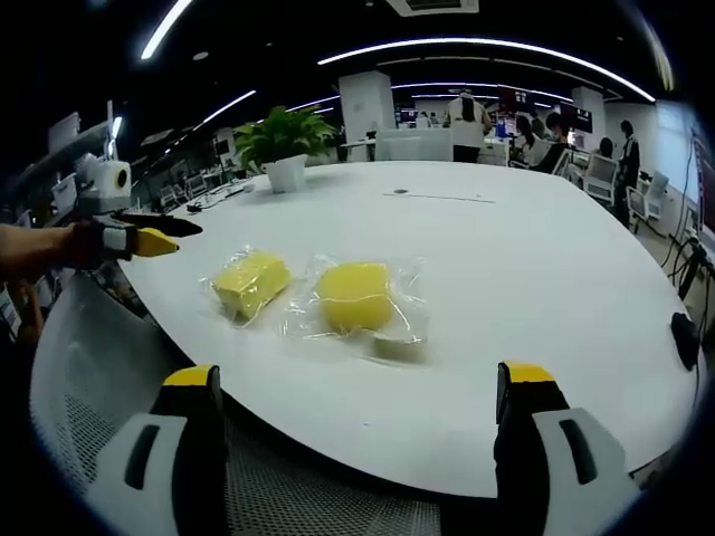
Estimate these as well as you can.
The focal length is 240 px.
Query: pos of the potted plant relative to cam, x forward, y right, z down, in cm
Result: (69.1, -27.9, -40.7)
